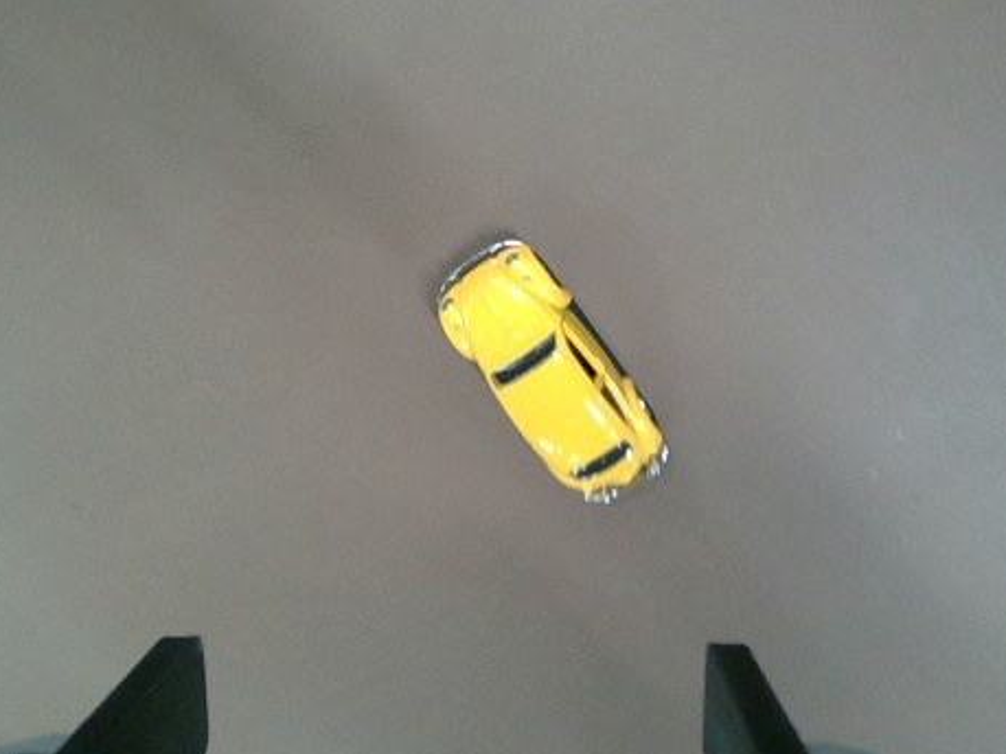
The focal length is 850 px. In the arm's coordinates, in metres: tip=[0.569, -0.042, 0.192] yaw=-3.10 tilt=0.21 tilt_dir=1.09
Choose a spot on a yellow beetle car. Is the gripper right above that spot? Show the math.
Yellow beetle car: pixel (555, 373)
Going straight down, the gripper lands at: (529, 387)
Gap right in the picture ≈ 0.010 m
Gap up in the picture ≈ 0.006 m
Picture right, in the arm's axes = (cos(yaw), sin(yaw)) = (cos(-3.10), sin(-3.10)) = (-0.999, -0.042)
Picture up, in the arm's axes = (-sin(yaw), cos(yaw)) = (0.042, -0.999)
Move = gap right × picture right + gap up × picture up = 0.010 × (-0.999, -0.042) + 0.006 × (0.042, -0.999) = (-0.010, -0.006) m
Target = tip + move = (0.569, -0.042) + (-0.010, -0.006) = (0.559, -0.048) m
Distance to move = √((-0.010)² + (-0.006)²) = 0.012 m
Lined up (within 0.02 m)? 0.012 < 0.02, so yes
